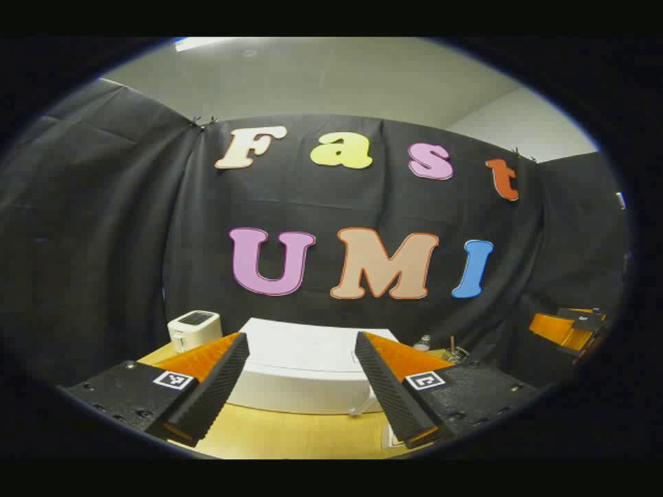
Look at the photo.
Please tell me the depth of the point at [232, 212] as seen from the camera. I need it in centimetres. 62.7 centimetres
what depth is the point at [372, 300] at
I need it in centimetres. 62.9 centimetres
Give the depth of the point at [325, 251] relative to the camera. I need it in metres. 0.632 metres
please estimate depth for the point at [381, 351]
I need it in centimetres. 10.7 centimetres
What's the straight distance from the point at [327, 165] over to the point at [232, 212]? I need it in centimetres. 34.0 centimetres
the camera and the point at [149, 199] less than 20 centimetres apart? no
